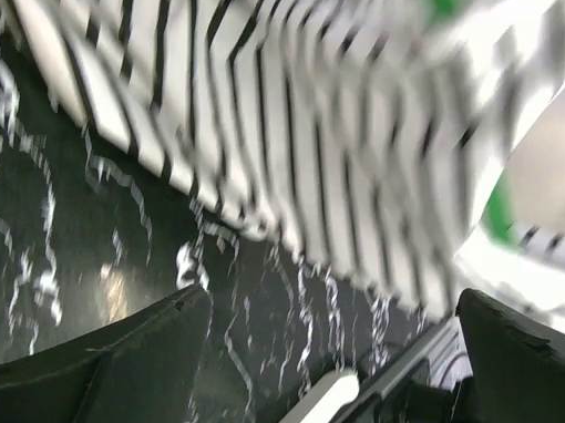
sideways move to the striped garment seen at (346, 126) - Right by 0.3 cm
the striped garment seen at (346, 126) depth along approach from fingertips - 8.4 cm
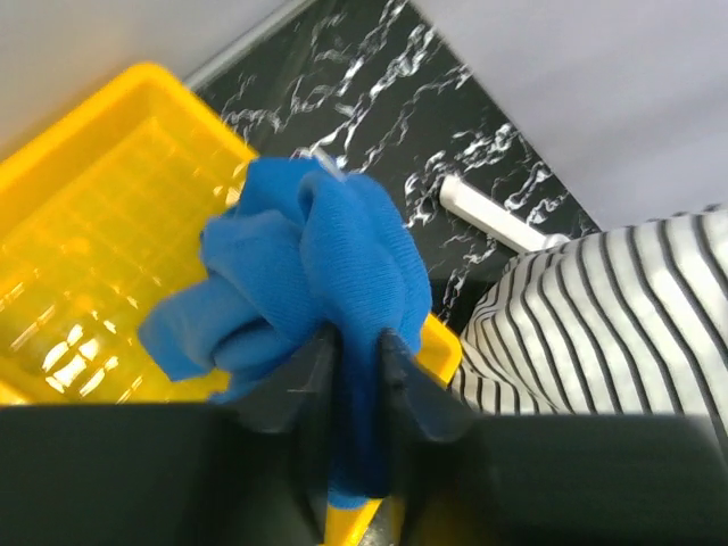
sideways move to the striped garment seen at (605, 323) - Right by 17.1 cm
the striped garment seen at (605, 323) depth along approach from fingertips - 9.6 cm
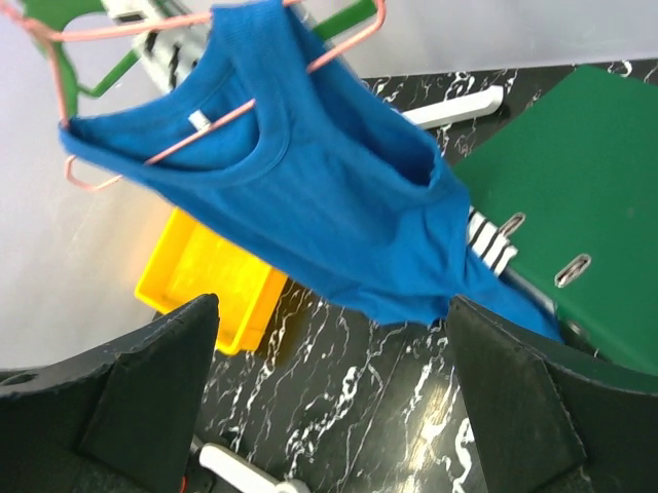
sideways move to the blue cloth seen at (321, 180) - Left by 0.8 cm
the blue cloth seen at (321, 180) depth along approach from fingertips - 20.0 cm
